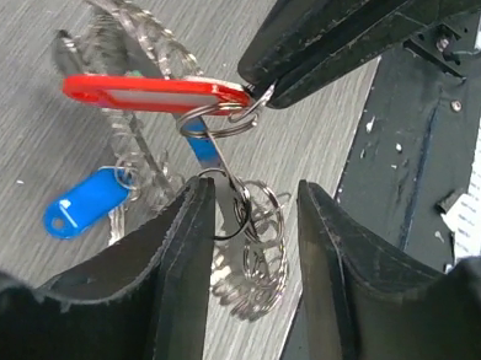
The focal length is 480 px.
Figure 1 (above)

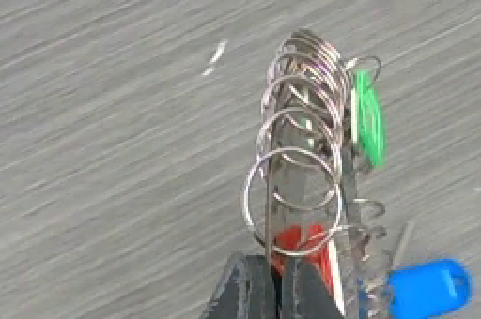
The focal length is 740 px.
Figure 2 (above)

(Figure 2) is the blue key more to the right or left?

right

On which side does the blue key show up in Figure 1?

left

